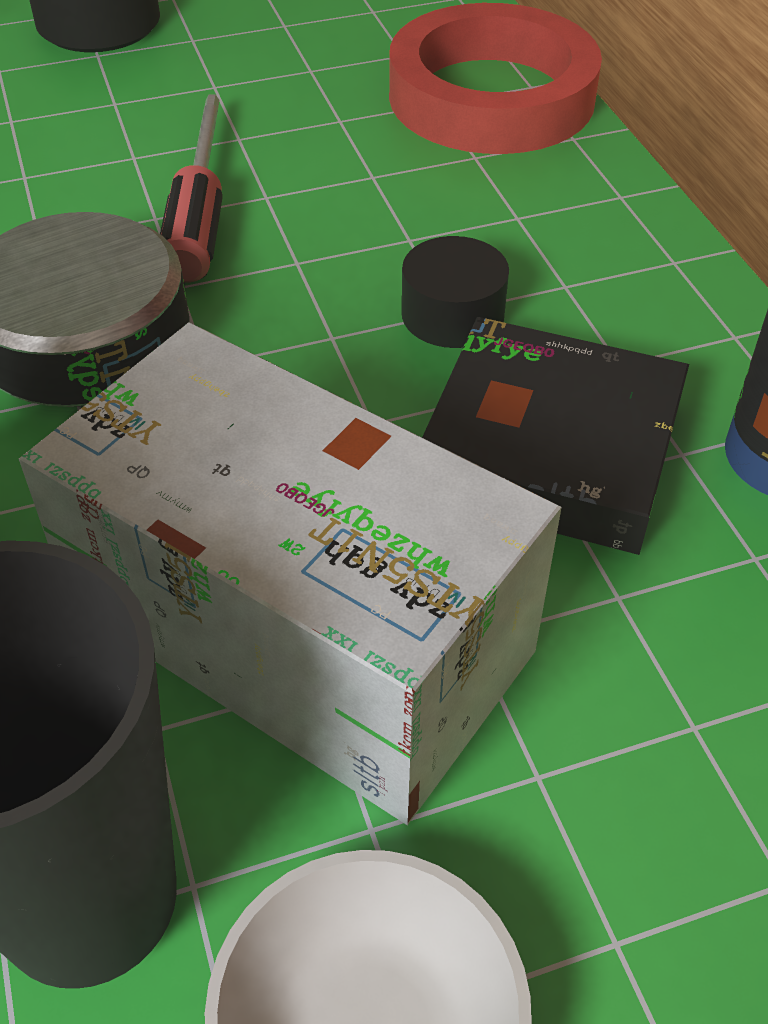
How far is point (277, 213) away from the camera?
20.69 inches

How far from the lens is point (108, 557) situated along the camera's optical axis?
33.4 centimetres

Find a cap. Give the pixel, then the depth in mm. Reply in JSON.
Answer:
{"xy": [452, 288], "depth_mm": 453}

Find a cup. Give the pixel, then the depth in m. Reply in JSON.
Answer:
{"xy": [114, 810], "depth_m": 0.234}

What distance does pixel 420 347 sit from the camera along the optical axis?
466 millimetres

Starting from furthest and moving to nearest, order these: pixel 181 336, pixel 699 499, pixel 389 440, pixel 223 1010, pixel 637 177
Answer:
1. pixel 637 177
2. pixel 699 499
3. pixel 181 336
4. pixel 389 440
5. pixel 223 1010

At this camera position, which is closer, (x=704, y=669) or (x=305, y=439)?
(x=305, y=439)

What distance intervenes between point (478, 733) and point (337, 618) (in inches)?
3.29

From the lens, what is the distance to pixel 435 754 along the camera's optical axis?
0.321 meters

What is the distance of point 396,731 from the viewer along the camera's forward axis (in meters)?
0.295

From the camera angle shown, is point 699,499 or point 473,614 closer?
point 473,614

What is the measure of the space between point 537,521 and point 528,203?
0.868 ft

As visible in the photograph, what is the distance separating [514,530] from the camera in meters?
0.309

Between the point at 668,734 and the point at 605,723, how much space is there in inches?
0.75

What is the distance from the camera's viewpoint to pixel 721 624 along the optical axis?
377mm

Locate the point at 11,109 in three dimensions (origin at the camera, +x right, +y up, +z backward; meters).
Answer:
(-0.189, 0.204, -0.583)

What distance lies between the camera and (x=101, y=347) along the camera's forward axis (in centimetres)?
42.0

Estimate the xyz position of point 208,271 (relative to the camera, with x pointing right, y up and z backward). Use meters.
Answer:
(-0.076, 0.104, -0.498)

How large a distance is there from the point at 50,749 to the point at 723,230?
769mm
